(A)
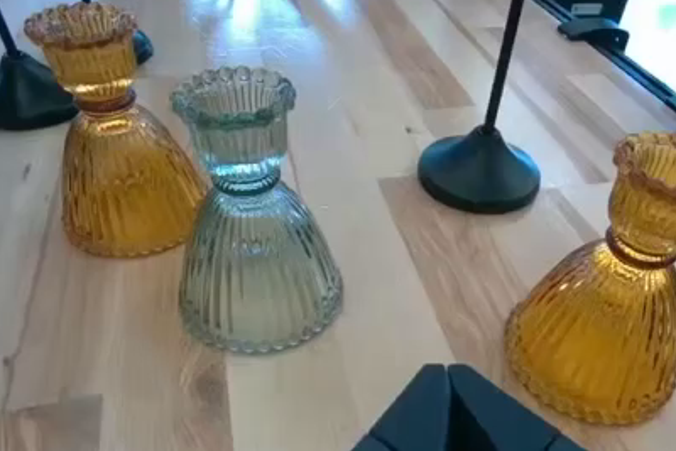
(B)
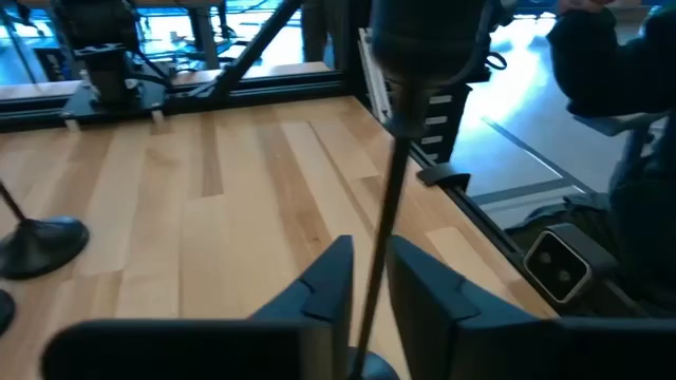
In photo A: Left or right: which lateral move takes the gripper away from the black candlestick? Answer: right
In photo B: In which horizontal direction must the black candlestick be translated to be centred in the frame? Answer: right
